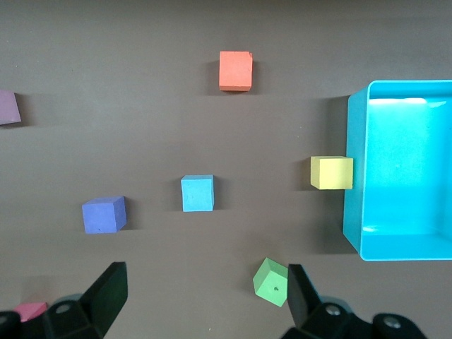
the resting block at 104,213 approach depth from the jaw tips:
36.4 centimetres
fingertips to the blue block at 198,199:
36.6 centimetres
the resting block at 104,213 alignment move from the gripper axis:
Left 22.7 centimetres and down 6.6 centimetres
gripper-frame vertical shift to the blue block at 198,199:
Down 3.8 centimetres
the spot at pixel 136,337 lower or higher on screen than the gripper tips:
Lower
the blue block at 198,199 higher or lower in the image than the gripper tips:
Higher
